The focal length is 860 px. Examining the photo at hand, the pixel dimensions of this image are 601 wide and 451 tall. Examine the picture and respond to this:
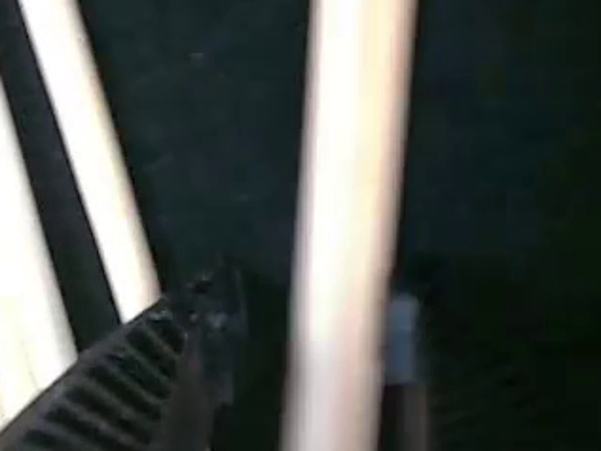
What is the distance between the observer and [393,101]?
105 millimetres

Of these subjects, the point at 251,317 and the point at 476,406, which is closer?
the point at 476,406

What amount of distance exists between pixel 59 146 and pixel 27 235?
12 millimetres

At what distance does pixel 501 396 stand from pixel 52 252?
0.196 feet

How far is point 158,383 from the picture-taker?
10.3cm

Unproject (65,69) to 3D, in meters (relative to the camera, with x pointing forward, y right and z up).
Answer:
(0.101, -0.028, 0.018)

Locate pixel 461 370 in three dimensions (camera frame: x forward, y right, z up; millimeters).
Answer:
(103, 19, -17)

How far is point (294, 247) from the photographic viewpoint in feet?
0.382

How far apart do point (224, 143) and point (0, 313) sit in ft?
0.120

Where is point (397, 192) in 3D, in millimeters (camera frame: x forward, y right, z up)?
(115, 13, 4)

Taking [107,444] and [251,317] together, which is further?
[251,317]

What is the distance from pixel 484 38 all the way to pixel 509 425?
0.154ft

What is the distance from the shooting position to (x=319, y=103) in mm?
106

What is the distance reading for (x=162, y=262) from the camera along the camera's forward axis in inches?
4.58

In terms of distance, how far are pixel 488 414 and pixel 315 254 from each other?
2.9 centimetres

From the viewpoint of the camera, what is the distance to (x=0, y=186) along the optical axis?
4.20 inches

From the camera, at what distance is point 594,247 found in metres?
0.121

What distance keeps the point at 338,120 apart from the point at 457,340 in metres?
0.031

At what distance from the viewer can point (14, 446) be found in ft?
0.312

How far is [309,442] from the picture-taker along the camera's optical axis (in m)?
0.119
